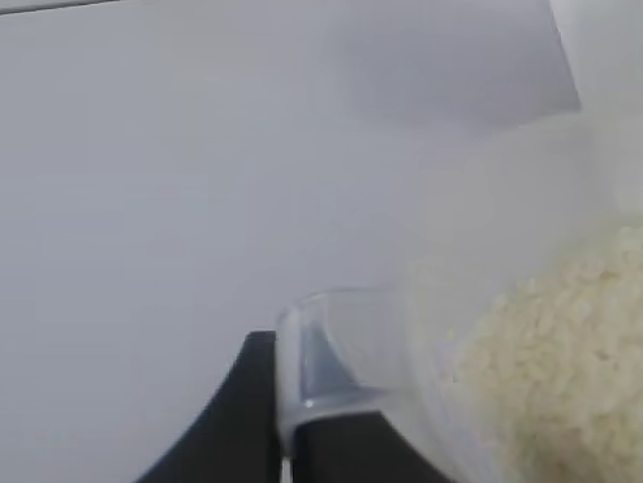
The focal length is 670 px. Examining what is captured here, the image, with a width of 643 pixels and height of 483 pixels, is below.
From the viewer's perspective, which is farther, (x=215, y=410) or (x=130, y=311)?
(x=130, y=311)

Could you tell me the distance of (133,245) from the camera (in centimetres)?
31.4

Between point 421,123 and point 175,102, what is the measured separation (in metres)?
0.141

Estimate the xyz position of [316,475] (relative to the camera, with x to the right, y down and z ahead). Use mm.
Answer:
(-1, 26, 76)

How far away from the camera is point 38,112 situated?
307 millimetres

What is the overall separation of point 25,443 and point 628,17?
1.229ft

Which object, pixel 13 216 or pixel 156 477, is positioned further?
pixel 13 216

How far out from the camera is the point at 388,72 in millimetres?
384

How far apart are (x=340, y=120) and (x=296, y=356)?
0.892ft

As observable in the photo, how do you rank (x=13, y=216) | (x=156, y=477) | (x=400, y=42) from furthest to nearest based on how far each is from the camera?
(x=400, y=42) > (x=13, y=216) > (x=156, y=477)

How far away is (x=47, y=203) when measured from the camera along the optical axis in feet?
0.985

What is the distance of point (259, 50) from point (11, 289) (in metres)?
0.174

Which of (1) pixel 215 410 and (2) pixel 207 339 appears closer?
(1) pixel 215 410

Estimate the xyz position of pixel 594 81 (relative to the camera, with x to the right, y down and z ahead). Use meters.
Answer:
(0.168, -0.099, 0.419)

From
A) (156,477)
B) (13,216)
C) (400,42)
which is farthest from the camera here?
(400,42)

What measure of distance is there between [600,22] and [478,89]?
0.079m

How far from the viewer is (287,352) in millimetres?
110

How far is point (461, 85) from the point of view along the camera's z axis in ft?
1.317

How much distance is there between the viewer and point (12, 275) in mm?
289

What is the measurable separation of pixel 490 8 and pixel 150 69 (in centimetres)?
21.6

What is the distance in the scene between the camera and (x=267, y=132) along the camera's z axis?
34.9 centimetres

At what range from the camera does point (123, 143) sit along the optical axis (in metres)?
0.319

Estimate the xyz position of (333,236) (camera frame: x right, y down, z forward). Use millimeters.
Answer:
(7, -3, 356)
